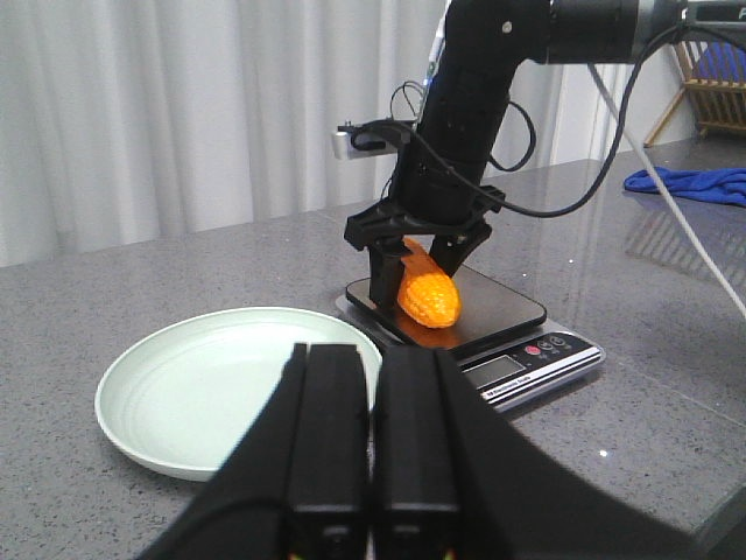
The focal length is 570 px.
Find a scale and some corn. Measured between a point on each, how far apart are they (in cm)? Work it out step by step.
Scale: at (516, 355), depth ≈ 44.6 cm
Corn: at (428, 298), depth ≈ 45.3 cm
Offset across the image ≈ 8.1 cm
Depth offset = 45.3 - 44.6 = 0.7 cm
Straight-line distance = √(offset across the image² + depth offset²) = √(8.1² + 0.7²) = 8.1 cm
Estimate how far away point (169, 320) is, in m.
0.543
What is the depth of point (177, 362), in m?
0.453
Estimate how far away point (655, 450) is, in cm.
37.9
